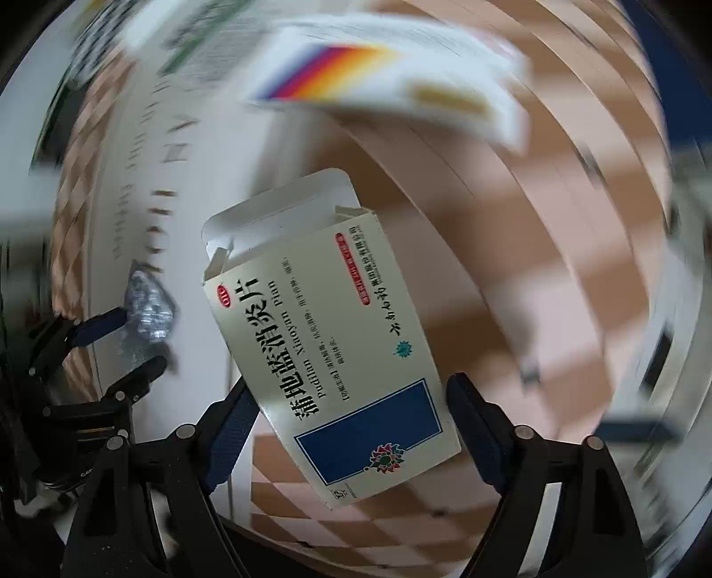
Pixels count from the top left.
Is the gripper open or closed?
Partly open, around a box
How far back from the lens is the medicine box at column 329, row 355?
roughly 96 millimeters
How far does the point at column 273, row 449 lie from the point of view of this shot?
roughly 164 millimeters
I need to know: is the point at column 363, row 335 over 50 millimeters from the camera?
yes
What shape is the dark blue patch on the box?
Rectangular
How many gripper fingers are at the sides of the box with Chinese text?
There are two gripper fingers.
